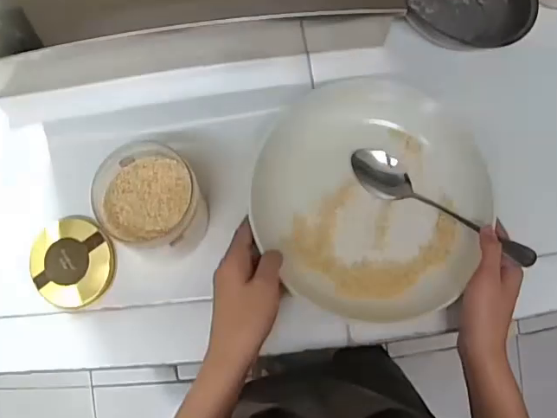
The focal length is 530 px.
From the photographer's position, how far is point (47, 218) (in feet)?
1.63

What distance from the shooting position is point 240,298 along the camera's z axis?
41.4cm

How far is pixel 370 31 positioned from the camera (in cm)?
56.5

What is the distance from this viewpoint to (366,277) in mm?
494

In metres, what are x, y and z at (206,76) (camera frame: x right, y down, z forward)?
(-0.075, -0.140, 0.545)

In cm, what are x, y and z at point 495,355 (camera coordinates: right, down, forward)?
(18.6, 12.4, 41.4)

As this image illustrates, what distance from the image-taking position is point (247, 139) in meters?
0.53

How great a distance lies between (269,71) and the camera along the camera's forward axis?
55.1 cm

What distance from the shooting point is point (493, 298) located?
0.42 meters

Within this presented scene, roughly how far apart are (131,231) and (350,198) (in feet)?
0.69

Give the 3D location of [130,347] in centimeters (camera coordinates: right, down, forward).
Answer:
(-14.3, 13.3, 48.8)

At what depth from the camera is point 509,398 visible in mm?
398

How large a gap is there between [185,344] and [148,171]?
0.563 ft

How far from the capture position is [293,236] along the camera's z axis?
0.50 metres
